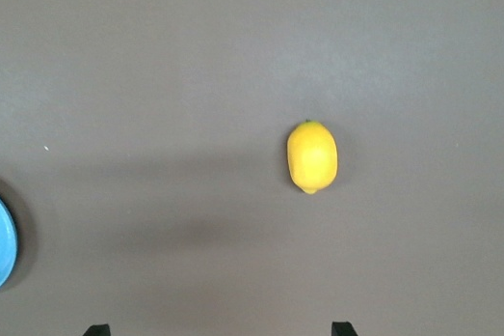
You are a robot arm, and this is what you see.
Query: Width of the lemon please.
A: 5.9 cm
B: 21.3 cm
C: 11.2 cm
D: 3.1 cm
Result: A: 5.9 cm
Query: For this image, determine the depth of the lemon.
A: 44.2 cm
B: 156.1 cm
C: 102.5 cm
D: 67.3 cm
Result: A: 44.2 cm
